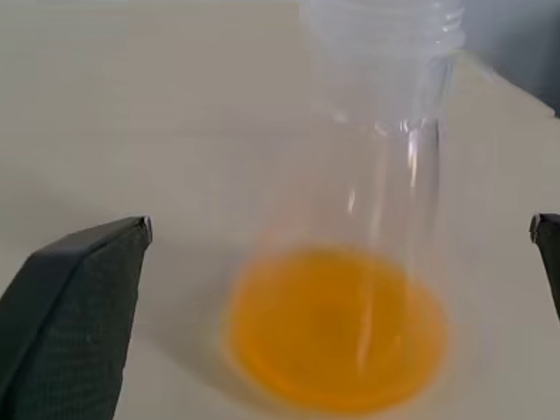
nearer the camera, pixel x=351, y=415 or pixel x=99, y=389: Pixel x=99, y=389.
d(pixel x=205, y=396, pixel x=282, y=386): 3.1cm.
lens-to-pixel x=278, y=352 distance: 24.4cm.
measured distance pixel x=351, y=415 to pixel x=99, y=389: 16.3cm.
